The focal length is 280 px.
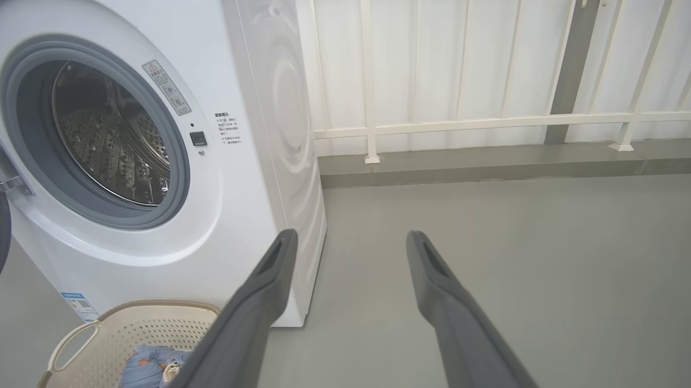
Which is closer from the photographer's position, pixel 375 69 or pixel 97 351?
pixel 97 351

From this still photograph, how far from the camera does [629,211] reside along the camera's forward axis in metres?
0.914

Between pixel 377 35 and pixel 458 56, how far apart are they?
13.58 inches

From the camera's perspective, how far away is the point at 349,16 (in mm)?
1149

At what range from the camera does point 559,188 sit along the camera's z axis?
1103mm

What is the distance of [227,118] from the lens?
15.99 inches

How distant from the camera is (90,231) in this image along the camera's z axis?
54.5 cm

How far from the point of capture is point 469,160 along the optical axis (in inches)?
50.69

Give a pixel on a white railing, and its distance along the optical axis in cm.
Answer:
(490, 123), 125.3 cm

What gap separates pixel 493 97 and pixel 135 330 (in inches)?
58.21

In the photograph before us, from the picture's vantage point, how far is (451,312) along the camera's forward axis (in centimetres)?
7.1

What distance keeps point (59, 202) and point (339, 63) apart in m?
1.058

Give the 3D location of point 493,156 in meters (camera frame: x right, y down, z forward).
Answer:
(0.682, -0.172, 1.294)

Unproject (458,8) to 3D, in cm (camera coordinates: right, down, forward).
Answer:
(43.3, -71.7, 110.8)

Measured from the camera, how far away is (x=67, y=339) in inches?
18.30

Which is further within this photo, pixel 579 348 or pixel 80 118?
pixel 80 118

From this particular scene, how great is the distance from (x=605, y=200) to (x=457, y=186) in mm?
517

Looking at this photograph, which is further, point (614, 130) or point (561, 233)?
point (614, 130)
